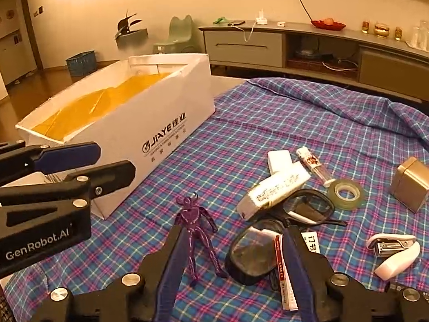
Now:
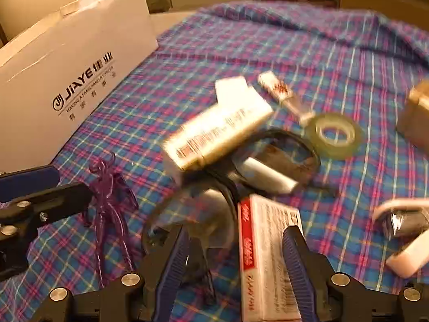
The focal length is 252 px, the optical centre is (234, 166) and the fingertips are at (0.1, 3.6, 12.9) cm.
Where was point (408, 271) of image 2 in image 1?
[386, 276]
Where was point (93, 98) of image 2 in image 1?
[168, 147]
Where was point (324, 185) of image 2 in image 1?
[337, 225]
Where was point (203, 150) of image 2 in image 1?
[271, 198]
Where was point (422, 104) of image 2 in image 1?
[407, 174]
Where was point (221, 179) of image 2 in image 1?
[278, 215]
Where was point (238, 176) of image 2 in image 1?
[287, 215]
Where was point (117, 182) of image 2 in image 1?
[201, 213]
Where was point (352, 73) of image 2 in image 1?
[362, 149]
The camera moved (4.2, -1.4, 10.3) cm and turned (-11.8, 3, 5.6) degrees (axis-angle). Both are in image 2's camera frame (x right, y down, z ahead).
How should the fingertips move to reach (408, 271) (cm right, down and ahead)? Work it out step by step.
In image 1: (386, 276)
Lens distortion: significant, but it mostly cancels in the depth
With the camera's turn undone = (386, 276) rotated by (11.8, -3, -5.6) degrees = (367, 203)
Disparity in y = 203 − 271 = -68 px
Pixels from centre = 203 − 166 = 37 px
Depth = (focal length × move down − pixels from centre × move ahead) / disparity = (252 × (-1.4) − 37 × 10.3) / (-68) = (-352.8 − 381.1) / (-68) = -733.9 / (-68) = 10.8 cm
Right of the camera ≈ 9.9 cm
Down from the camera ≈ 5.9 cm
Offset = (right, down, depth) − fingertips = (9.9, 5.9, 10.8) − (0.1, 3.6, 12.9) = (9.8, 2.3, -2.1) cm
Between the fingers? no
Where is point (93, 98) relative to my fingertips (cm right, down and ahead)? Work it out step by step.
In image 1: (168, 147)
Lens distortion: too large to triangulate
Estimated depth ≈ 25.6 cm
Right of the camera ≈ -16.6 cm
Down from the camera ≈ -8.1 cm
Offset = (right, down, depth) − fingertips = (-16.6, -8.1, 25.6) − (0.1, 3.6, 12.9) = (-16.7, -11.7, 12.7) cm
Between the fingers? no
